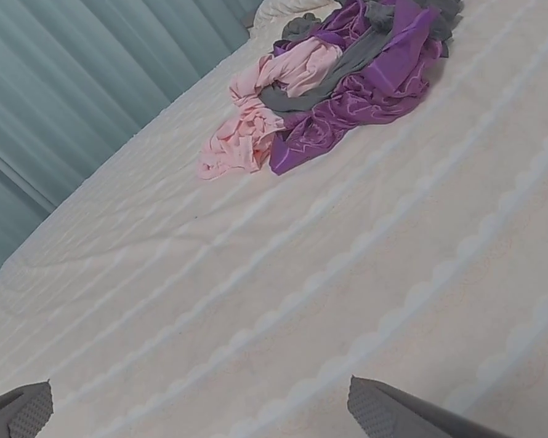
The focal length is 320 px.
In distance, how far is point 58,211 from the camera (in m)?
1.071

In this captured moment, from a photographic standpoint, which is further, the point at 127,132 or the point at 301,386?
the point at 127,132

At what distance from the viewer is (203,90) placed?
1.035 m

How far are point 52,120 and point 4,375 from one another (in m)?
1.222

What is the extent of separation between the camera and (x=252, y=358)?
0.271 metres

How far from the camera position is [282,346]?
267 mm

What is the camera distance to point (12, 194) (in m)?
1.258

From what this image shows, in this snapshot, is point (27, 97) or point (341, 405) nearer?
point (341, 405)

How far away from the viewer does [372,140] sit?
39.4cm

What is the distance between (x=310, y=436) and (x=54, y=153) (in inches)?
63.01

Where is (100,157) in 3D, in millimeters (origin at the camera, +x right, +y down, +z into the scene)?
(-848, -318, 1412)

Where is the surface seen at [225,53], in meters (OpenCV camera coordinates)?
(-0.214, -0.846, 1.521)

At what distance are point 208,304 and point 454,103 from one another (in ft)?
1.217

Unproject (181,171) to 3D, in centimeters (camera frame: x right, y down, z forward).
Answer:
(-18.6, -9.9, 63.4)

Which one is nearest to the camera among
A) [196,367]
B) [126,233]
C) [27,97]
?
[196,367]

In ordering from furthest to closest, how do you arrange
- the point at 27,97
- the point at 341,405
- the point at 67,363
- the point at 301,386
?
the point at 27,97
the point at 67,363
the point at 301,386
the point at 341,405

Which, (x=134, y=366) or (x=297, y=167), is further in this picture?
(x=297, y=167)

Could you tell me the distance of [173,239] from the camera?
467mm

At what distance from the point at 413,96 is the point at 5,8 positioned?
1.605 m

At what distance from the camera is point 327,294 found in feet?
0.927

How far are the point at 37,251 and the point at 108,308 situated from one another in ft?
2.265

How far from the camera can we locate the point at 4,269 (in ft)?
3.329

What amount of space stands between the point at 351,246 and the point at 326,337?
9.0 centimetres
